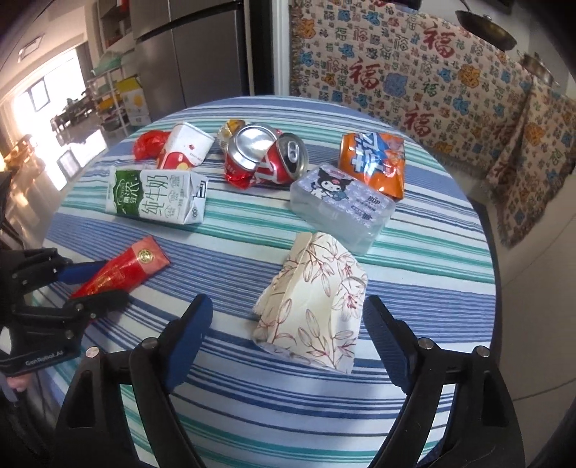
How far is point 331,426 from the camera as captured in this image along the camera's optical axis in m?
0.107

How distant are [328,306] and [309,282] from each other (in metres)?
0.019

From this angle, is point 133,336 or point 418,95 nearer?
point 133,336

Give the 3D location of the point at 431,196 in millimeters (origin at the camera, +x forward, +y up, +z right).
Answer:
(237, 57, 182)

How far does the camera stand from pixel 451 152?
0.661 meters

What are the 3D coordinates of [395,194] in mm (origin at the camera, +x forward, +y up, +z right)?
(204, 48, 110)

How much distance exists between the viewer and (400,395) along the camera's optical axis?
11.6cm

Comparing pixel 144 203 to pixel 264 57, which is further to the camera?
pixel 264 57

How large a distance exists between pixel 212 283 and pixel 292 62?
90.0cm

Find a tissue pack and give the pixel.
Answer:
(338, 201)

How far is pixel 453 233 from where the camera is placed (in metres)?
0.202

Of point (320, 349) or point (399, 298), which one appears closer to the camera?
point (320, 349)

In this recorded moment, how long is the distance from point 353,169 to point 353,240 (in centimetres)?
7.7

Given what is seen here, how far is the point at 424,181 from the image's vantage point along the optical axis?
25.4 centimetres

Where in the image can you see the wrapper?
(125,270)

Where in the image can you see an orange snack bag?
(374,158)

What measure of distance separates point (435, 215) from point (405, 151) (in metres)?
0.144

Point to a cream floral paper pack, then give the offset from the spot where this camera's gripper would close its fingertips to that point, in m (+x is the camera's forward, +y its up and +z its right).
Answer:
(316, 305), offset (0.000, -0.002, 0.017)

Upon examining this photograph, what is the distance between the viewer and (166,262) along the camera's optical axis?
17.4 cm

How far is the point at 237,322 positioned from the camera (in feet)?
0.496

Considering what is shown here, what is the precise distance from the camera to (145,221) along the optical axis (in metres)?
0.208
